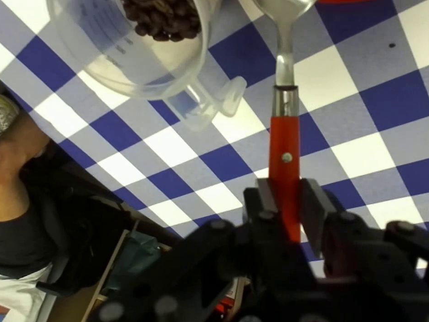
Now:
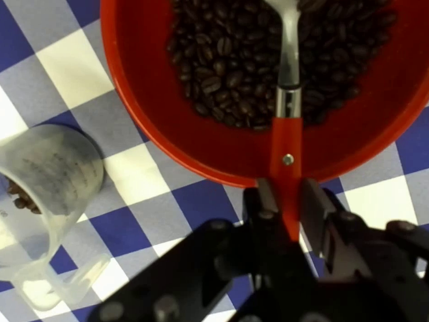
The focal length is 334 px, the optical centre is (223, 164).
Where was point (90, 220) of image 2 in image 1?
[210, 49]
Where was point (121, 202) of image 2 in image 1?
[244, 19]
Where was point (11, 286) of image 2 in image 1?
[139, 138]
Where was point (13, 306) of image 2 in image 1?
[145, 157]
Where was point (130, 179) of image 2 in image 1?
out of view
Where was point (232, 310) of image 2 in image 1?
[374, 132]
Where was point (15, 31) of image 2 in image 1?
out of view
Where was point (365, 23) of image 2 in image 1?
out of view
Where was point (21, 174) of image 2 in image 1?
out of view
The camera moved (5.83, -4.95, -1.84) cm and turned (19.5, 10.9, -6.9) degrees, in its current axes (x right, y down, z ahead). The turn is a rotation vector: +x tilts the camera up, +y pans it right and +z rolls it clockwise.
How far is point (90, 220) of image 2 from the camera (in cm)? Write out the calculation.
Match in image 1: (210, 49)
Lens distortion: small
Without the rotation = (210, 49) rotated by (-19.5, -10.9, 6.9) degrees = (154, 161)
Disparity in x = 154 - 90 = 64 px
Pixels from centre = 154 - 223 = -69 px
Depth = (focal length * move right - pixels from centre * move ahead) / disparity = (334 * 5.83 - (-69) * (-1.84)) / 64 = (1947.22 - 126.96) / 64 = 1820.26 / 64 = 28.4 cm
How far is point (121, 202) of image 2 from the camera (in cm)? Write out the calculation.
Match in image 1: (244, 19)
Lens distortion: small
Without the rotation = (244, 19) rotated by (-19.5, -10.9, 6.9) degrees = (190, 140)
Disparity in x = 190 - 121 = 69 px
Pixels from centre = 190 - 223 = -33 px
Depth = (focal length * move right - pixels from centre * move ahead) / disparity = (334 * 5.83 - (-33) * (-1.84)) / 69 = (1947.22 - 60.72) / 69 = 1886.5 / 69 = 27.3 cm
